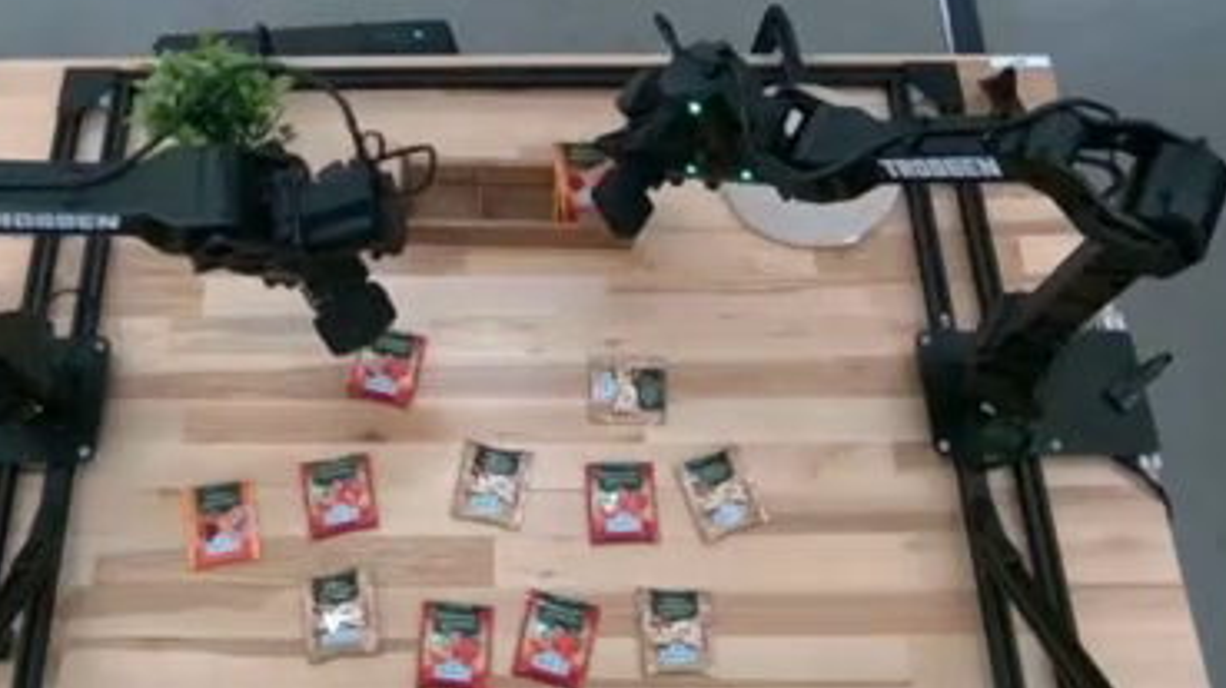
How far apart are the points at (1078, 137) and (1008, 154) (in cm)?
4.4
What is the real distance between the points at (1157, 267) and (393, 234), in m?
0.512
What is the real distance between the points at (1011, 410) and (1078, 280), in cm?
19.9
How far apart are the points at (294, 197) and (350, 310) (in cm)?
14.8
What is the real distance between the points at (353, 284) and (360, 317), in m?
0.032
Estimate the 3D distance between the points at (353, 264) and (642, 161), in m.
0.283
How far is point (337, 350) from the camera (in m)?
0.864
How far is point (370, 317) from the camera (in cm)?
86.0
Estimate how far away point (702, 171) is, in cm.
93.2
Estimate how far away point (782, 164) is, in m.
0.843
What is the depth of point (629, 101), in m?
0.922
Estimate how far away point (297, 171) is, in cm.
76.5
